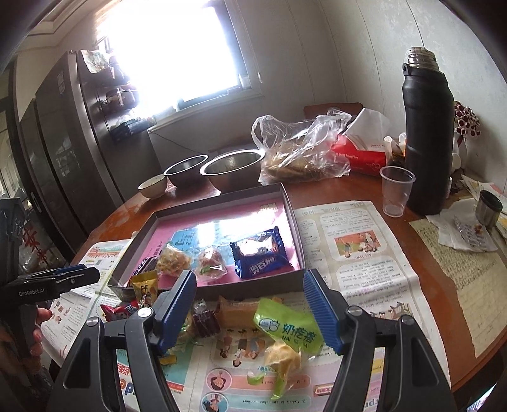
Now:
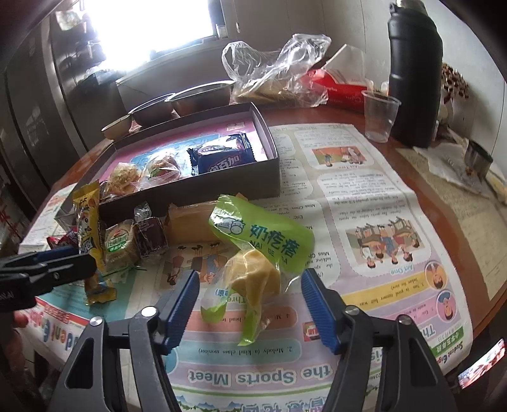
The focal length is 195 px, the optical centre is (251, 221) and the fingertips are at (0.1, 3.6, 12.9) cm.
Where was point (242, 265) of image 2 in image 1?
[277, 355]
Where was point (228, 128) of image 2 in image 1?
[262, 210]
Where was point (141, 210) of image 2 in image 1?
[199, 304]
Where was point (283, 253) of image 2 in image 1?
[304, 341]
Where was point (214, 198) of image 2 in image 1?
[255, 296]
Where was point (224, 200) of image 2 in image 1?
[264, 304]
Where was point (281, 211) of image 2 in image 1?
[305, 306]
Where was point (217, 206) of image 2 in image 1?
[259, 307]
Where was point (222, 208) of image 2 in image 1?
[263, 310]
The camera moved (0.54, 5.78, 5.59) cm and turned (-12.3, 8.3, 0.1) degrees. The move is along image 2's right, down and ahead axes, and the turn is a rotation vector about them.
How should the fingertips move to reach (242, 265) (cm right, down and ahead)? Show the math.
Match in image 1: (277, 355)
Lens distortion: too large to triangulate
Depth by eye ~ 10.4 cm
Right of the camera = (x - centre x) * depth / focal length = (242 - 251) * 10.4 / 195 = -0.5 cm
Down from the camera = (y - centre y) * depth / focal length = (265 - 221) * 10.4 / 195 = 2.3 cm
From the fingertips = (right, down, depth) - fingertips = (-0.5, 2.3, 10.4) - (0.1, 3.6, 12.9) = (-0.6, -1.3, -2.5) cm
Between the fingers? no
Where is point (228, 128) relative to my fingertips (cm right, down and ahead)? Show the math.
Match in image 1: (262, 210)
Lens distortion: too large to triangulate
Depth by eye ~ 29.8 cm
Right of the camera ~ -3.8 cm
Down from the camera ~ -15.6 cm
From the fingertips = (right, down, depth) - fingertips = (-3.8, -15.6, 29.8) - (0.1, 3.6, 12.9) = (-3.9, -19.2, 16.9) cm
Between the fingers? no
